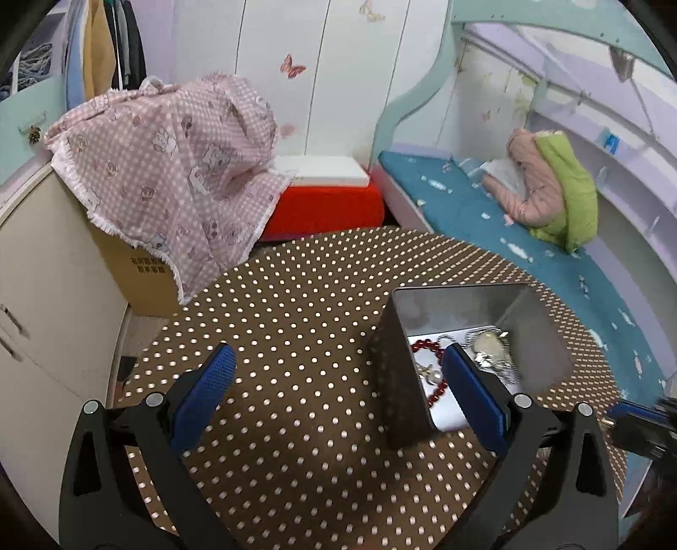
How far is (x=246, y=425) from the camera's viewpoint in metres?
0.145

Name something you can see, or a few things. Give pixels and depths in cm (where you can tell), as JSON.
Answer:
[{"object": "pink checked cloth", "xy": [169, 169], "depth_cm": 49.4}, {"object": "teal mattress", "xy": [508, 237], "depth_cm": 93.8}, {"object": "red bead bracelet", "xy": [425, 345]}, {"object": "round brown polka-dot table", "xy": [295, 338], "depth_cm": 20.2}, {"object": "pale pendant", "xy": [486, 345], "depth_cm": 20.8}, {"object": "grey metal box", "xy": [545, 334], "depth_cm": 16.3}]

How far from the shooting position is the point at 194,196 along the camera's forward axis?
58.0 centimetres

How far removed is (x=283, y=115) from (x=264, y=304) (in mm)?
1247

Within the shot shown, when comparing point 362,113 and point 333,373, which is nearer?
point 333,373

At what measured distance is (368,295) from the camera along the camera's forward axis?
0.245 metres

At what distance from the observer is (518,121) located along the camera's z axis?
4.189 feet

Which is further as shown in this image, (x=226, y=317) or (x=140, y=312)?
(x=140, y=312)

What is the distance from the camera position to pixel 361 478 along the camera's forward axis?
0.129 metres

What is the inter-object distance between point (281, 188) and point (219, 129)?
453mm

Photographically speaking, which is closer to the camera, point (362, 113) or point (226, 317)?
point (226, 317)

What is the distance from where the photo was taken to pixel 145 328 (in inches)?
33.95

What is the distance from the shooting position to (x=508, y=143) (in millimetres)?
1108

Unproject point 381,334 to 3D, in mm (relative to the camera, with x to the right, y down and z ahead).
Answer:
(29, 43, 175)

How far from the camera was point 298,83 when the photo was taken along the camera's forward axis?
1.020 meters

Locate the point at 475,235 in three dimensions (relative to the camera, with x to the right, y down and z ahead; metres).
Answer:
(0.522, -0.140, 0.889)

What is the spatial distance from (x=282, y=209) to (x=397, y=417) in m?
1.089

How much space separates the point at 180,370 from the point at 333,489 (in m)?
0.140
